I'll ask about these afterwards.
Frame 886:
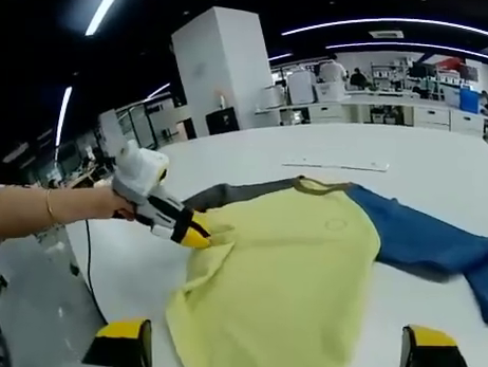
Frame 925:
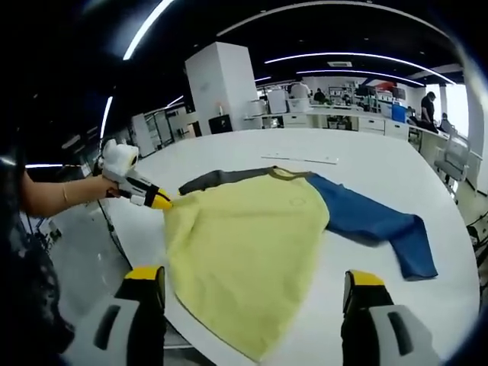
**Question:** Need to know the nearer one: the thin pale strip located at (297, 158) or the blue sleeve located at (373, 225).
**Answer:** Between the blue sleeve located at (373, 225) and the thin pale strip located at (297, 158), the nearer to the camera turns out to be the blue sleeve.

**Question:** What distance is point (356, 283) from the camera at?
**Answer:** The photo places point (356, 283) at a depth of 0.071 m.

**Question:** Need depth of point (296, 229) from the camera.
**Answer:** The photo places point (296, 229) at a depth of 0.272 m.

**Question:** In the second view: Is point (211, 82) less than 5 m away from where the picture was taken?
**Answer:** Yep.

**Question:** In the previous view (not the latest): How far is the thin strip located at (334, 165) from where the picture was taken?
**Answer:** The estimated depth of the thin strip located at (334, 165) from the camera is 0.547 m.

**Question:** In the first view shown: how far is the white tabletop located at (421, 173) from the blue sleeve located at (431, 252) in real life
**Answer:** In the real scene, the blue sleeve located at (431, 252) and the white tabletop located at (421, 173) are separated by 0.295 m, point to point.

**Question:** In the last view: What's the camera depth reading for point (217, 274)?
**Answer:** Measured from the camera, point (217, 274) is 0.221 m away.

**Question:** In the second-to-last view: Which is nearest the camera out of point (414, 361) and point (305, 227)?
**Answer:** Comparing point (414, 361) and point (305, 227), the smaller distance from the camera belongs to point (414, 361).

